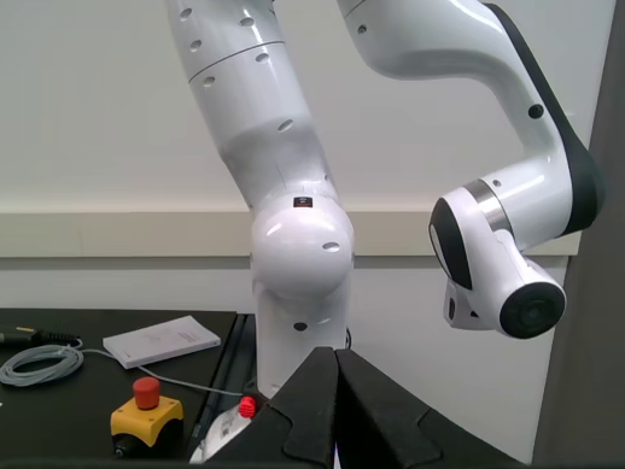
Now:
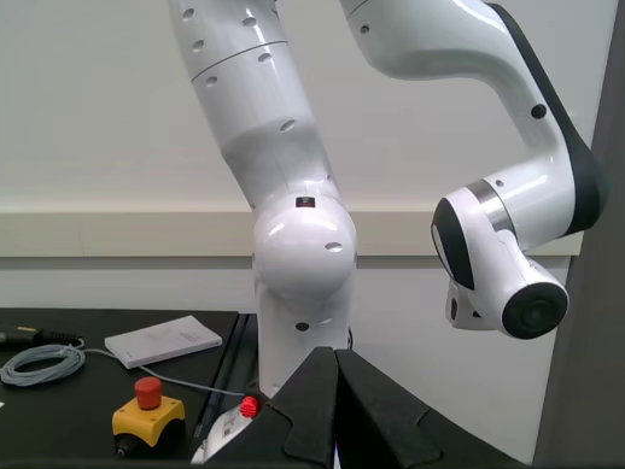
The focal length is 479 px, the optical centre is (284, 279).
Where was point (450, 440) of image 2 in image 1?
on the gripper
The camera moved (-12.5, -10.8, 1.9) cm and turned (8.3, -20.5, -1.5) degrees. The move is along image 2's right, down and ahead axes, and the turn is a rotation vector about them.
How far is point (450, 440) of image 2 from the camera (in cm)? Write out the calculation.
Same point in image 1: it moves with the camera, so can't triangulate
Depth by eye ≈ 6.8 cm
